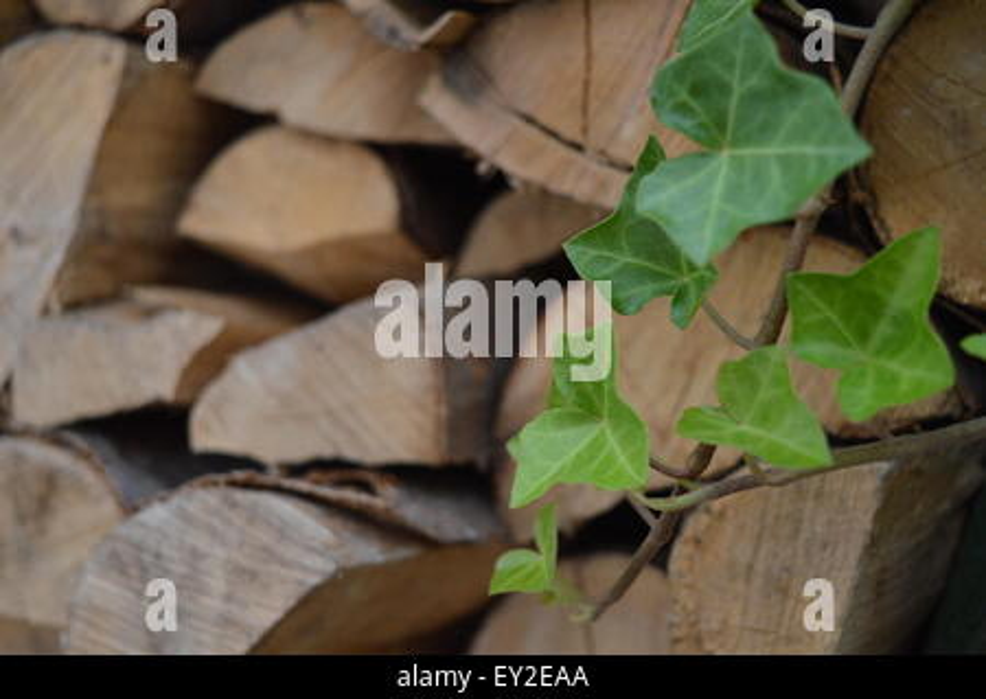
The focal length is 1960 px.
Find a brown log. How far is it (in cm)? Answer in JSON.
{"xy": [695, 369], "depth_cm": 63.7}
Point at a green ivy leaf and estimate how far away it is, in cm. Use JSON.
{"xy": [741, 139], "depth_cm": 48.5}
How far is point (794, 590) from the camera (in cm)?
61.8
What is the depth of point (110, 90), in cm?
75.6
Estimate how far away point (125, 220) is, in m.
0.782
